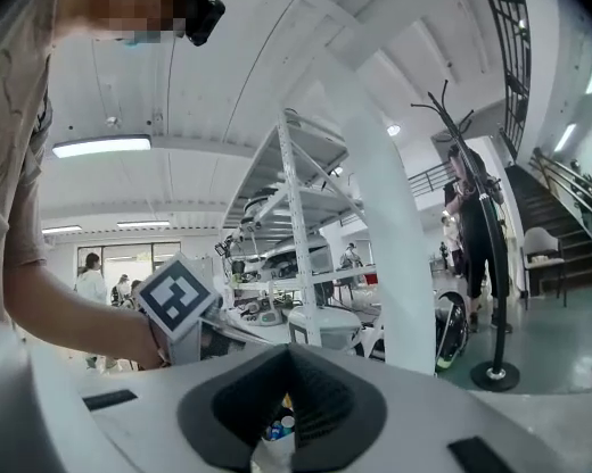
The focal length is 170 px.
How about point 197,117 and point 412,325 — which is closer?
point 412,325

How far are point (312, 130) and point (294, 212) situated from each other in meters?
0.635

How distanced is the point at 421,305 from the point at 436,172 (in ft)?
18.403

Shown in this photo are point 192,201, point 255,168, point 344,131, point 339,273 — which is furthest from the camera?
point 192,201

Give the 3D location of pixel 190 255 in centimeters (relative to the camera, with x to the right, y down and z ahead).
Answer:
(-290.8, 47.1, 425.6)

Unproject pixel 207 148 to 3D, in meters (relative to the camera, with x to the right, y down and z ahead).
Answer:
(-1.014, -1.054, 1.785)

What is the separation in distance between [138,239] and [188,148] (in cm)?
393.4

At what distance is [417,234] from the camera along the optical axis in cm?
74.1

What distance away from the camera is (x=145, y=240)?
382.6cm

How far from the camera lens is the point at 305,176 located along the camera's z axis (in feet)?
4.553

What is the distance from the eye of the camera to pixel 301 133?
909mm

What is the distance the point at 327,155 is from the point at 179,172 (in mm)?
2264

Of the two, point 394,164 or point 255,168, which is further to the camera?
point 255,168

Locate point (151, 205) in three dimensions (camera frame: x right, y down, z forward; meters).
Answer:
(-2.696, -0.658, 2.657)

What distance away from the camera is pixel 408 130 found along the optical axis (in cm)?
457.6

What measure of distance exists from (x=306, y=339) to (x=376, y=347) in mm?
618

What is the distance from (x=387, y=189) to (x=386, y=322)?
0.650 meters

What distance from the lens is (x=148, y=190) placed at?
2.363m

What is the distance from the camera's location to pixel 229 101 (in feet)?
4.661

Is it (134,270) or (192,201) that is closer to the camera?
(192,201)

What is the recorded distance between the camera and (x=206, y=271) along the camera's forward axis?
4258 millimetres

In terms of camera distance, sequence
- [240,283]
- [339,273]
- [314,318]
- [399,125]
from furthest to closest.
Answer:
[399,125], [240,283], [339,273], [314,318]

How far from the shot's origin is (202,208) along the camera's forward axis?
3.301 m
